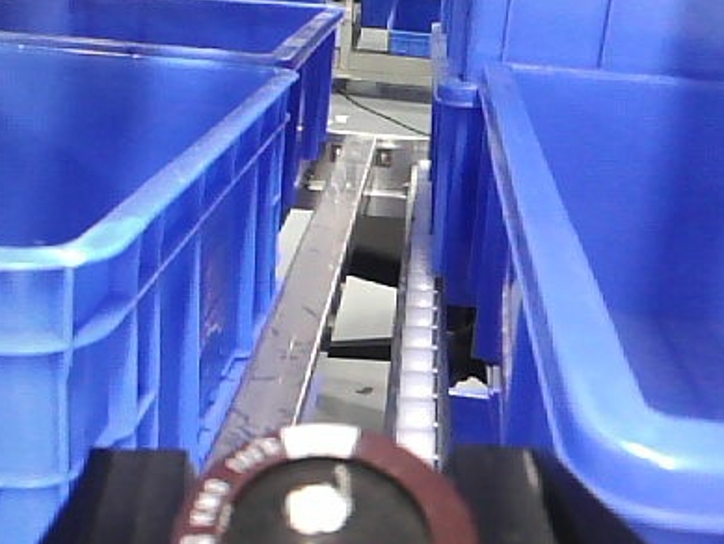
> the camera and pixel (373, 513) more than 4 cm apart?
yes
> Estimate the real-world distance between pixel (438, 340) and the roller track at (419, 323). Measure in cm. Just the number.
2.7
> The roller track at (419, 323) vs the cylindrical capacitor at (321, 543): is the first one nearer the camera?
no
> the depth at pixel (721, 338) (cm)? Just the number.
61.2
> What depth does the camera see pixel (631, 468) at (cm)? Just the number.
18.8
